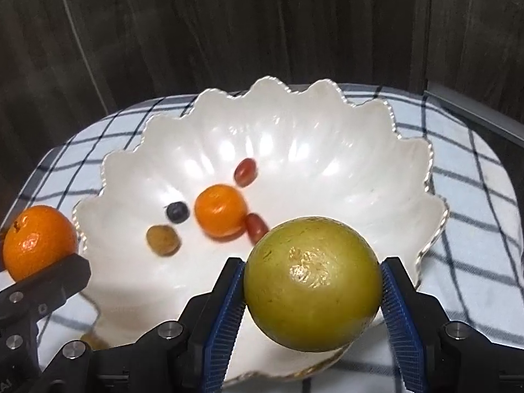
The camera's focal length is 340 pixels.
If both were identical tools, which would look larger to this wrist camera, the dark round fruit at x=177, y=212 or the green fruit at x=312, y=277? the green fruit
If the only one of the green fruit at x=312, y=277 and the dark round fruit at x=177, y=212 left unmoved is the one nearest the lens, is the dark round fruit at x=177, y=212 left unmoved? no
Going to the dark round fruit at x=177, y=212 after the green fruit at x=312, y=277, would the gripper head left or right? left
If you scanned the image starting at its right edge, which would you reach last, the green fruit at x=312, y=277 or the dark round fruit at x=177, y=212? the dark round fruit
